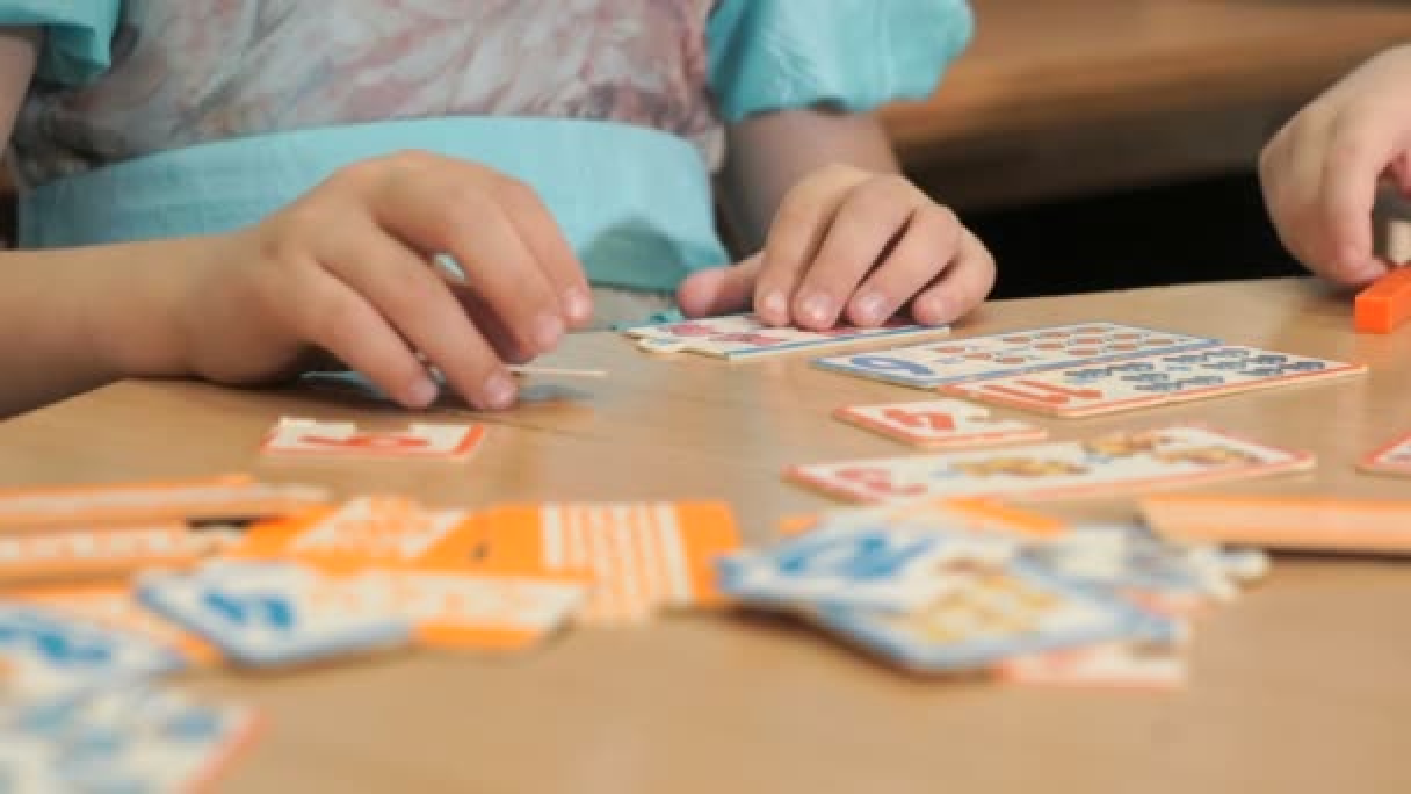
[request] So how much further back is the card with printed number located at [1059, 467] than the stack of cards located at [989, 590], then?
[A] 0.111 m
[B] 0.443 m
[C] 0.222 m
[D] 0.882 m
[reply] A
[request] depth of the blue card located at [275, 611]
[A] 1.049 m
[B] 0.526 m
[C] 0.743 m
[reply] B
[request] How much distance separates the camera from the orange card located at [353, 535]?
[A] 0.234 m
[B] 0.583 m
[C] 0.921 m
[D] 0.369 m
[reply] B
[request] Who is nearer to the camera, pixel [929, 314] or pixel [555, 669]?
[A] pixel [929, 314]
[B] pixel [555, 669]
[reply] B
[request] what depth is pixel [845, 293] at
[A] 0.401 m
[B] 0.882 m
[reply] B
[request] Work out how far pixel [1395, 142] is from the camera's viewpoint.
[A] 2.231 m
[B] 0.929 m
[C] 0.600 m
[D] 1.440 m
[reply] B
